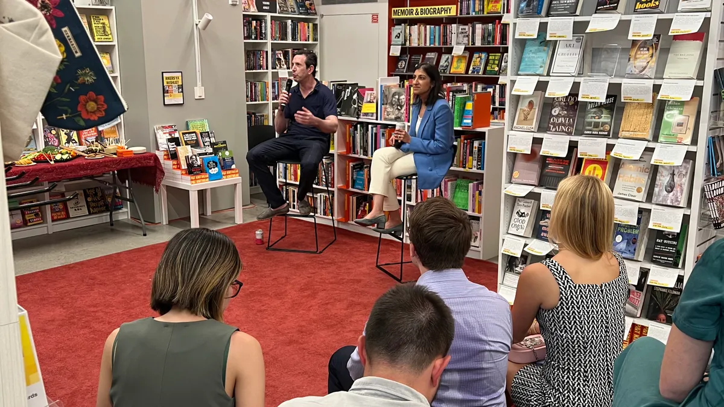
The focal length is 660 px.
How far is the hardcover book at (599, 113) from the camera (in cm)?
366.6
